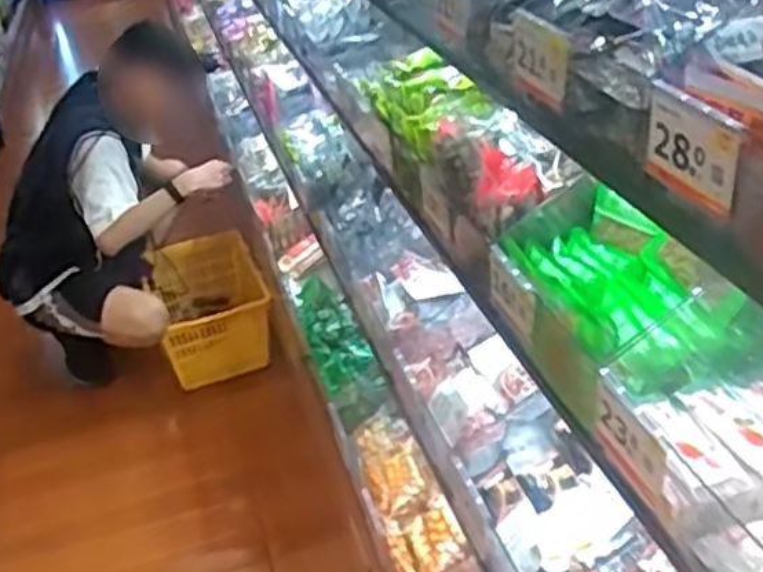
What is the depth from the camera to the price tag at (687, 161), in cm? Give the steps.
Edge pixels: (657, 89), (728, 216)
Real size across the view: about 9.6 cm
Apparent size = sqrt((728 - 657)^2 + (216 - 89)^2) = 145 px
Focal length: about 880 px
Depth = focal length * real size / apparent size = 880 * 9.6 / 145 = 58.3 cm
